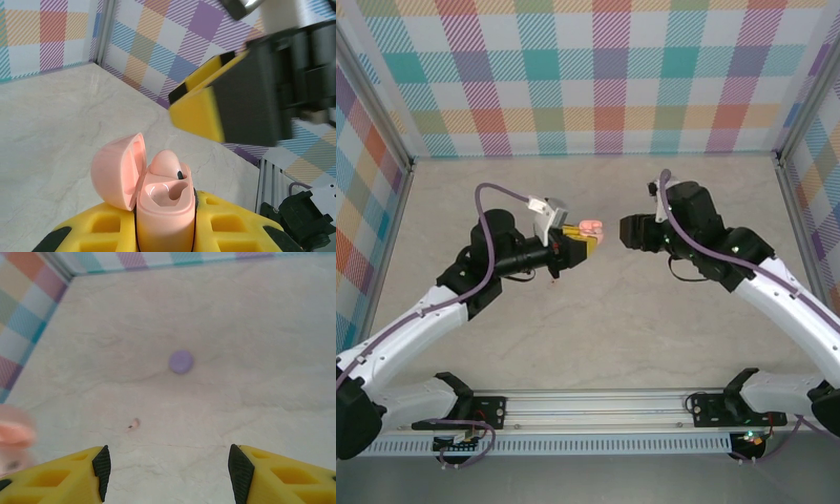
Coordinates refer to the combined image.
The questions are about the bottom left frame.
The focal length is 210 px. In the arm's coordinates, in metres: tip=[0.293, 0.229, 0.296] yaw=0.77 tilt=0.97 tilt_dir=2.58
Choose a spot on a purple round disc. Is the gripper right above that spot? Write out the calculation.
Purple round disc: pixel (181, 361)
Spot straight below the gripper: (226, 475)
Error right in the picture ~ -0.059 m
Error up in the picture ~ 0.211 m
Picture right, in the arm's axes = (cos(yaw), sin(yaw)) = (cos(0.77), sin(0.77)) = (0.718, 0.696)
Picture up, in the arm's axes = (-sin(yaw), cos(yaw)) = (-0.696, 0.718)
Move = error right * picture right + error up * picture up = -0.059 * (0.718, 0.696) + 0.211 * (-0.696, 0.718) = (-0.189, 0.110) m
Target = tip + move = (0.293, 0.229) + (-0.189, 0.110) = (0.104, 0.339) m
Length of the move = sqrt((-0.189)**2 + 0.110**2) = 0.219 m
Lined up (within 0.02 m)? 0.219 >= 0.02, so no
